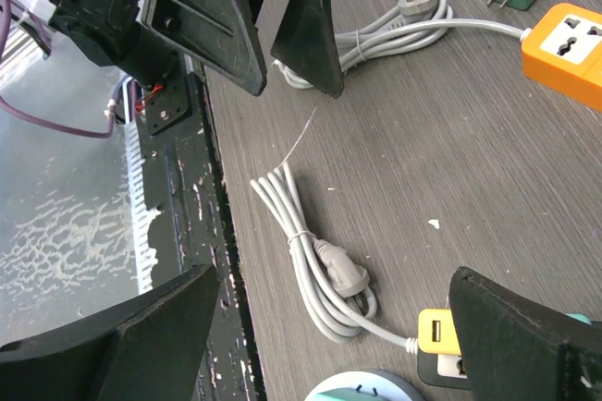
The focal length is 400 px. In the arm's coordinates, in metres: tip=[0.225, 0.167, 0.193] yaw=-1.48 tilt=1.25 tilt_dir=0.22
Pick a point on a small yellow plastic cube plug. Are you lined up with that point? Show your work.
Small yellow plastic cube plug: pixel (436, 331)
Going straight down, the gripper lands at: (424, 325)
Gap right in the image ≈ 0.021 m
Gap up in the image ≈ -0.012 m
Image right, in the arm's axes = (cos(yaw), sin(yaw)) = (cos(-1.48), sin(-1.48)) = (0.091, -0.996)
Image up, in the arm's axes = (-sin(yaw), cos(yaw)) = (0.996, 0.091)
Move = gap right × image right + gap up × image up = 0.021 × (0.091, -0.996) + (-0.012) × (0.996, 0.091) = (-0.010, -0.022) m
Goal = tip + move = (0.225, 0.167) + (-0.010, -0.022) = (0.215, 0.145) m
Distance to move = √((-0.010)² + (-0.022)²) = 0.024 m
Lined up (within 0.02 m)? 0.024 ≥ 0.02, so no
